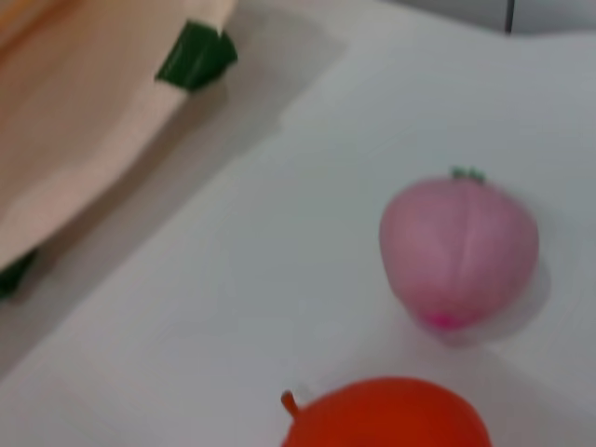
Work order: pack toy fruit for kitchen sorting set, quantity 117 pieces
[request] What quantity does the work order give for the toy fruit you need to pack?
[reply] 117 pieces
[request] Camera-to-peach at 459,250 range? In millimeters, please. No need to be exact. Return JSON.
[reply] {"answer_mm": 223}
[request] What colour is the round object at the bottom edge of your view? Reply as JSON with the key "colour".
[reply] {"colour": "red"}
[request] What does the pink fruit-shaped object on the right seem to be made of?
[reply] It seems to be made of plastic or foam, like a toy fruit.
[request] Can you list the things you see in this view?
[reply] I see a pink peach-like object, a shiny red object with a small stem, and a beige item with dark green pieces at its edge, all on a white surface.
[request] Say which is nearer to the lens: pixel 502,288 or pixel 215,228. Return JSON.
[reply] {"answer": "pixel 502,288"}
